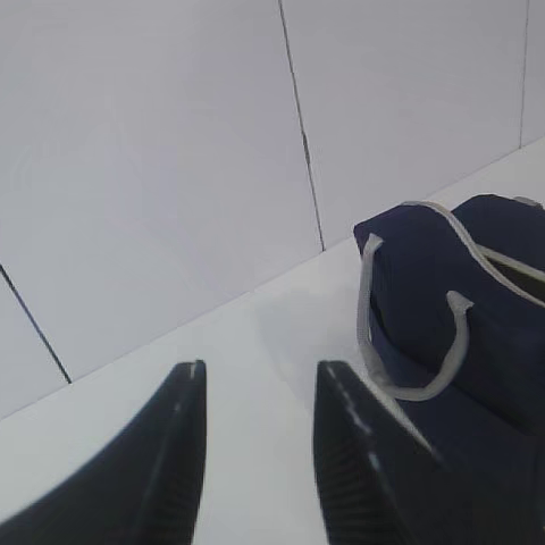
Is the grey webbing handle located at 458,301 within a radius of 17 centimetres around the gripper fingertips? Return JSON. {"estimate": false}
